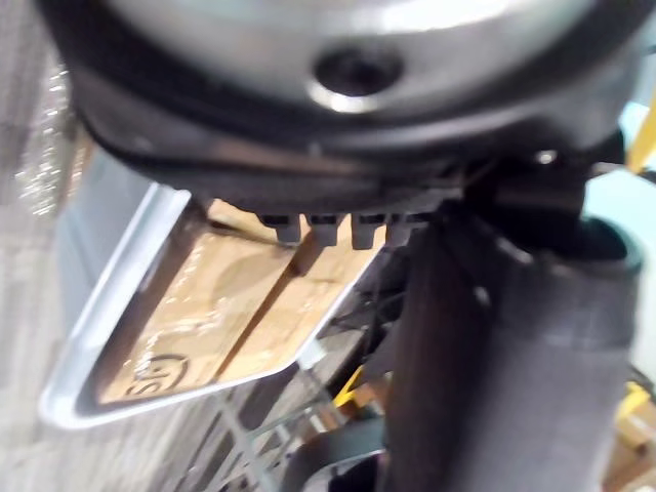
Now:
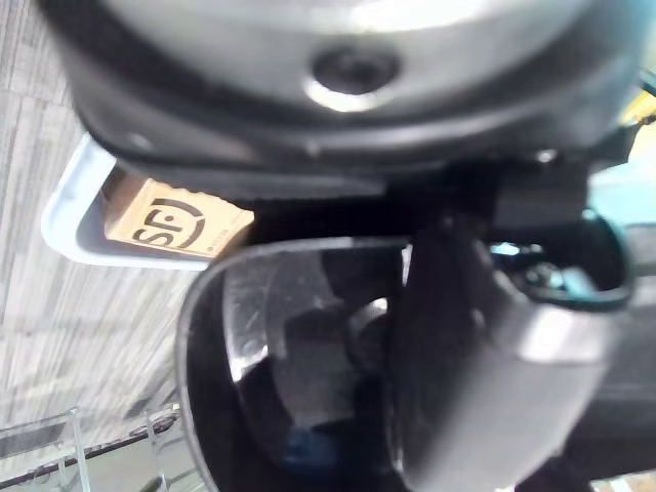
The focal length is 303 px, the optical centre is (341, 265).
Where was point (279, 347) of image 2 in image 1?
out of view
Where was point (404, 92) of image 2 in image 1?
moved
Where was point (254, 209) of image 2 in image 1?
on the gripper
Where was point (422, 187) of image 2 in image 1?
on the gripper
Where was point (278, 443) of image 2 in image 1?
out of view
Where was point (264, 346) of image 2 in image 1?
out of view
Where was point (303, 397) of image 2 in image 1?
out of view
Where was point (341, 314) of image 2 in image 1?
out of view
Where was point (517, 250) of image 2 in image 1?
out of view
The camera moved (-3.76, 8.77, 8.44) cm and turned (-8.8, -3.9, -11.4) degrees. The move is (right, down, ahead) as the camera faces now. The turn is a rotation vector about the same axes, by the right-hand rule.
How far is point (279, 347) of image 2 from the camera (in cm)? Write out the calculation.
Same point in image 1: out of view, so can't triangulate
Estimated depth ≈ 12.0 cm
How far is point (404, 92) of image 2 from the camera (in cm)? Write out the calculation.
Same point in image 1: it moved, so can't triangulate
Estimated depth ≈ 4.3 cm
